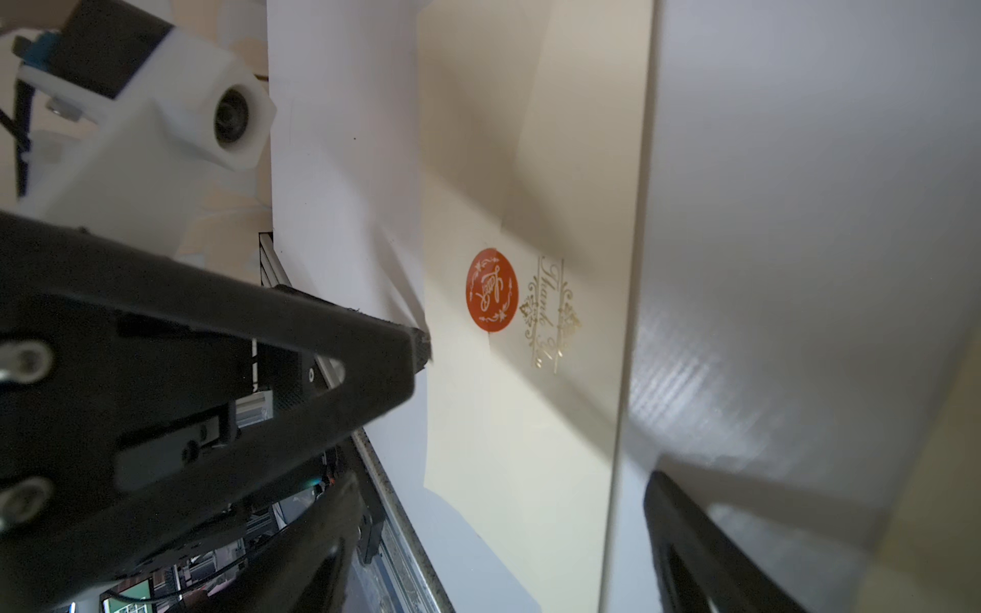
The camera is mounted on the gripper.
### Ignoring left-right and up-down, how far ahead of the fingers along the gripper's axis is the round orange seal?
(A) 20.8 cm
(B) 3.4 cm
(C) 6.2 cm
(D) 11.4 cm
C

### What translation, sideways and vertical only, points the jaws at the round orange seal?
(A) left: 0.3 cm; down: 3.3 cm
(B) left: 0.3 cm; up: 3.3 cm
B

